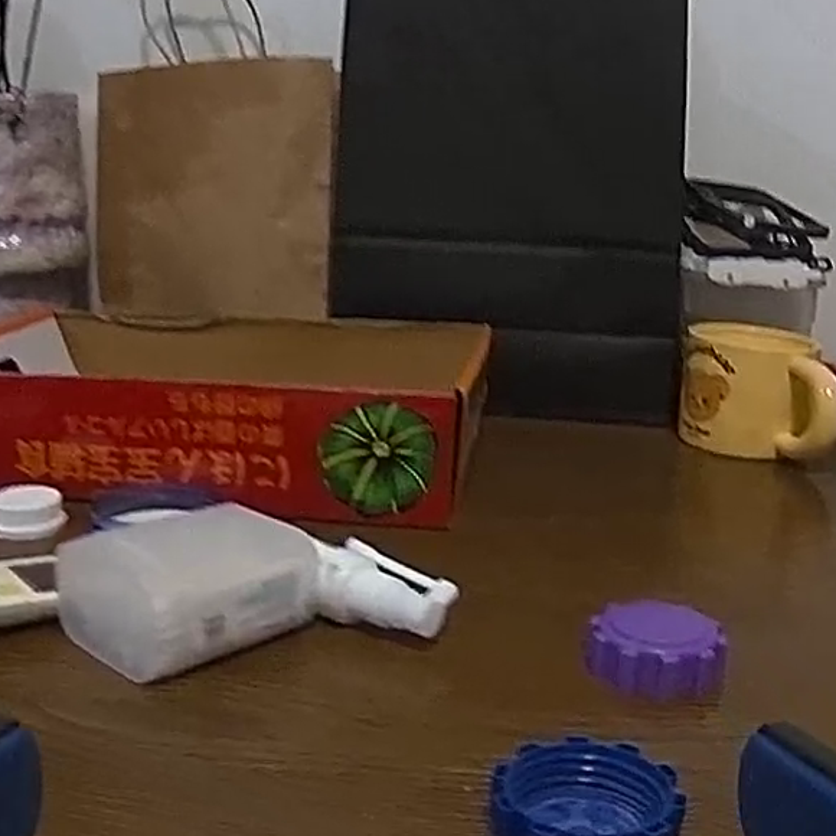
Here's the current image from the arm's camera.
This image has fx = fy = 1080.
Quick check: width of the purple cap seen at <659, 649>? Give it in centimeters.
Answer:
5.2
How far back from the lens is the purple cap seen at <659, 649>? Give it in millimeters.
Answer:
378
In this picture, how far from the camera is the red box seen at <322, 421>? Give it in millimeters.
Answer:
530
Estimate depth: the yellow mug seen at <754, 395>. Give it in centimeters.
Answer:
68.0
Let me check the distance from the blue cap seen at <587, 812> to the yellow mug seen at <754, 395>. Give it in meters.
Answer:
0.467
